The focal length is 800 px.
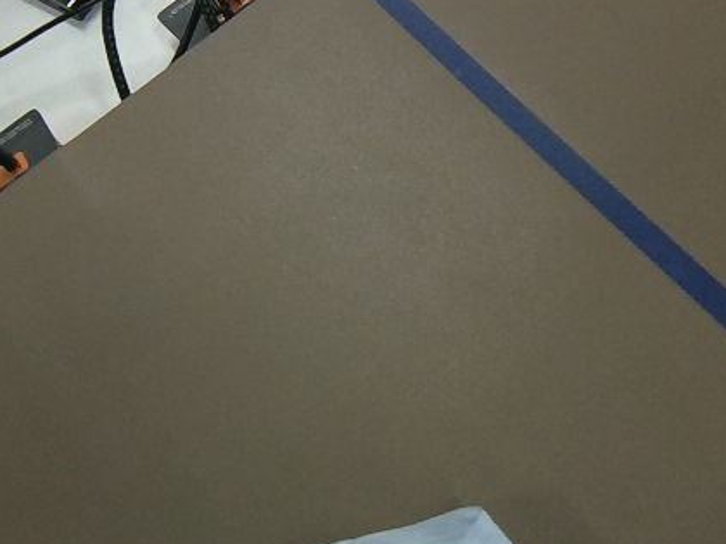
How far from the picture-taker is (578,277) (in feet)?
0.85

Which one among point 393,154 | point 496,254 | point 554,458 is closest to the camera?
point 554,458

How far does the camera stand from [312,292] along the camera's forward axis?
0.904 feet

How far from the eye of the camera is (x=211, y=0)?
0.38m

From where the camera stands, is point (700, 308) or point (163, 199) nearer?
point (700, 308)

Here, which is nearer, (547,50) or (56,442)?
(56,442)

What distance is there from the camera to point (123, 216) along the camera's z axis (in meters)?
0.30

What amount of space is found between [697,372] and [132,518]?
183 mm

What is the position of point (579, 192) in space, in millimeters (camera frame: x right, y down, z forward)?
(74, -27, 271)

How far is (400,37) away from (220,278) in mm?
116

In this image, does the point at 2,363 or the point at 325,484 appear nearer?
the point at 325,484

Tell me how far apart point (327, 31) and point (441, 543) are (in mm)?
197

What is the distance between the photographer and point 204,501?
0.26 m

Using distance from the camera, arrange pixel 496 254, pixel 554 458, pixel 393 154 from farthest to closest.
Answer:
pixel 393 154, pixel 496 254, pixel 554 458

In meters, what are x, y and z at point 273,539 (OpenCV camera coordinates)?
(-0.027, 0.082, 0.247)

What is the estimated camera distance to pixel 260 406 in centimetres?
26.4

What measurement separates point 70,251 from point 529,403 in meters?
0.17

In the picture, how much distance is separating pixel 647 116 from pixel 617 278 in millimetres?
62

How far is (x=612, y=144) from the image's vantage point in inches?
10.84

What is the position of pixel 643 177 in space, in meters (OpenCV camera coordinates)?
(0.096, -0.032, 0.269)

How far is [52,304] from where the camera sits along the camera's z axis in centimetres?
29.2

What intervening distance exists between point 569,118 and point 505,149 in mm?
26

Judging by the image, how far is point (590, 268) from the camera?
26.0 centimetres
